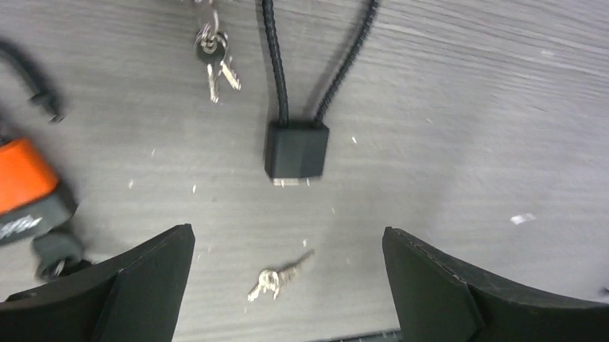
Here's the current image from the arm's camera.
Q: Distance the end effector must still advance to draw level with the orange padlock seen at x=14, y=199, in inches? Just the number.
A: 0.7
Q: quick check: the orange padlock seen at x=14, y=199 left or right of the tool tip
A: left
